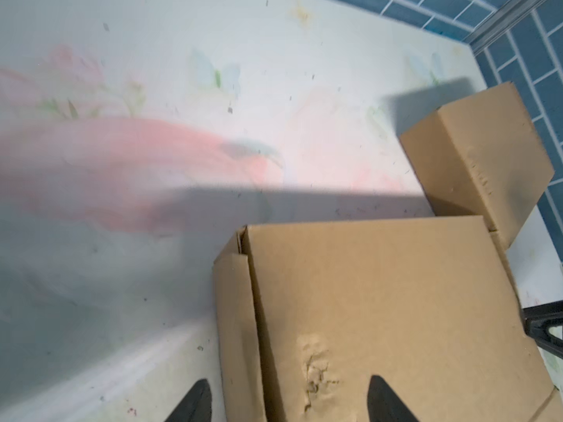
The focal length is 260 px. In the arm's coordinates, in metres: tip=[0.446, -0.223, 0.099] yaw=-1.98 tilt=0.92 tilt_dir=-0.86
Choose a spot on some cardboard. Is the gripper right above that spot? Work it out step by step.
Cardboard: at (478, 157)
Going straight down, the gripper lands at: (251, 378)
Offset right in the picture ≈ 0.267 m
Offset up in the picture ≈ 0.193 m
Picture right, in the arm's axes = (cos(yaw), sin(yaw)) = (cos(-1.98), sin(-1.98)) = (-0.398, -0.917)
Picture up, in the arm's axes = (-sin(yaw), cos(yaw)) = (0.917, -0.398)
Move = offset right * picture right + offset up * picture up = 0.267 * (-0.398, -0.917) + 0.193 * (0.917, -0.398) = (0.071, -0.322) m
Goal = tip + move = (0.446, -0.223) + (0.071, -0.322) = (0.517, -0.545) m
Length of the move = sqrt(0.071^2 + (-0.322)^2) = 0.330 m
Lined up (within 0.02 m)? 0.330 >= 0.02, so no
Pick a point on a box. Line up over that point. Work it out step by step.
Box: at (345, 302)
Going straight down, the gripper lands at: (251, 378)
Offset right in the picture ≈ 0.057 m
Offset up in the picture ≈ 0.034 m
Picture right, in the arm's axes = (cos(yaw), sin(yaw)) = (cos(-1.98), sin(-1.98)) = (-0.398, -0.917)
Picture up, in the arm's axes = (-sin(yaw), cos(yaw)) = (0.917, -0.398)
Move = offset right * picture right + offset up * picture up = 0.057 * (-0.398, -0.917) + 0.034 * (0.917, -0.398) = (0.008, -0.066) m
Goal = tip + move = (0.446, -0.223) + (0.008, -0.066) = (0.454, -0.289) m
Length of the move = sqrt(0.008^2 + (-0.066)^2) = 0.066 m
Lined up already (within 0.02 m)? 0.066 >= 0.02, so no
